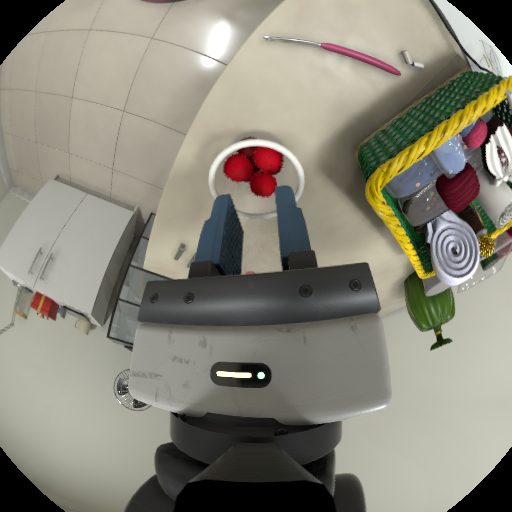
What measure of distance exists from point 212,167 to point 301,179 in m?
0.069

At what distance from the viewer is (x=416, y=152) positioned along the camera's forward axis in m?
0.091

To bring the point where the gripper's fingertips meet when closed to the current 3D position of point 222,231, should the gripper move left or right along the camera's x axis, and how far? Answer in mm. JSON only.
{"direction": "left", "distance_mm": 18}

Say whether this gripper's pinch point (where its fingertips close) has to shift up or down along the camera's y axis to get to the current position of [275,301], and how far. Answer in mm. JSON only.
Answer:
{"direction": "down", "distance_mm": 45}

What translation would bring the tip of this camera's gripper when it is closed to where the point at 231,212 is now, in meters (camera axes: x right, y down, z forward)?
(-0.016, 0.004, -0.013)

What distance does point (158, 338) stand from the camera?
2.39 inches

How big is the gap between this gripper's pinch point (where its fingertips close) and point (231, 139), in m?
0.097

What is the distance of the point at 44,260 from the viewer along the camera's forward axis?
588mm

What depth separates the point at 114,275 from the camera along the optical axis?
42.49 inches

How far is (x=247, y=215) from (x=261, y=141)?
0.073 meters

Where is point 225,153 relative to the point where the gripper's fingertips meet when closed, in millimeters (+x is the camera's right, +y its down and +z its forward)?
(-23, -43, -6)

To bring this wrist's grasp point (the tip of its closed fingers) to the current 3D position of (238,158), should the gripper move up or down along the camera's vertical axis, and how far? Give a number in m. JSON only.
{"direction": "up", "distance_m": 0.051}

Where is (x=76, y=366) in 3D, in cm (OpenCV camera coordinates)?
(-118.3, 72.8, 71.4)

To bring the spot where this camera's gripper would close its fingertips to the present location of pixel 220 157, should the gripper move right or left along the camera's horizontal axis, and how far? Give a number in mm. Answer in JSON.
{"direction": "left", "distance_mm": 27}

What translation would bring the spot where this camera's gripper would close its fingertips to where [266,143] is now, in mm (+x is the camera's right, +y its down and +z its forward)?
(6, -47, -12)

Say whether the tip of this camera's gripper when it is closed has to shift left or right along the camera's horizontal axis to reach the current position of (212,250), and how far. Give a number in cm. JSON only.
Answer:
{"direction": "left", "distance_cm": 2.2}

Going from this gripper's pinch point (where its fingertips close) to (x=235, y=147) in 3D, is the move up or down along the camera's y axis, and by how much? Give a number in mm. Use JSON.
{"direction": "up", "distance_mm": 45}

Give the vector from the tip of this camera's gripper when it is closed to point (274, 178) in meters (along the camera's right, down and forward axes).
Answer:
(0.016, -0.041, 0.039)

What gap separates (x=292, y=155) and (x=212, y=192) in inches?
2.79

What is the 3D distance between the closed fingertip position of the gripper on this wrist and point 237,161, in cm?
5.4
